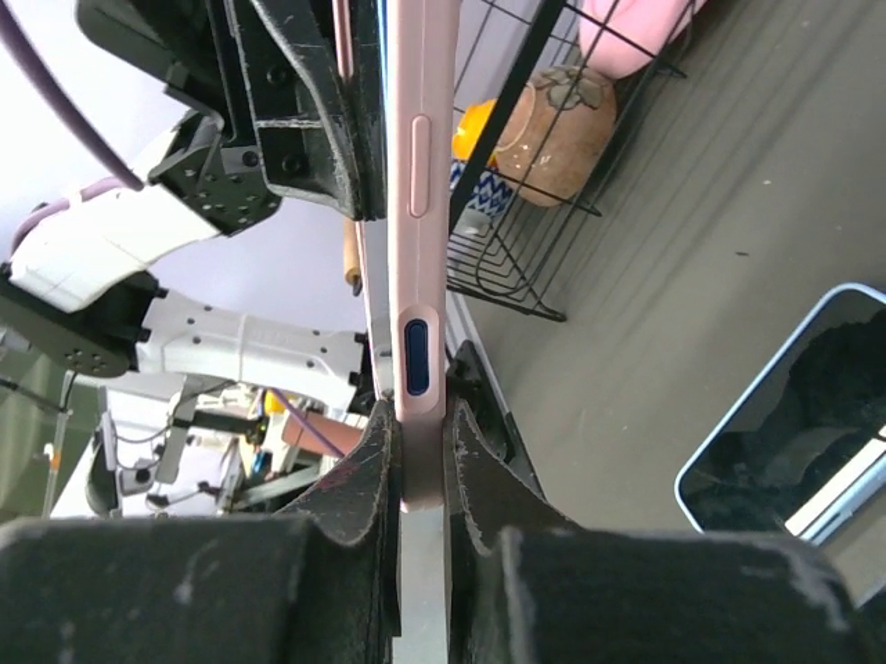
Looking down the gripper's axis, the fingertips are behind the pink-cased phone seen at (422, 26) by 0.015 metres.
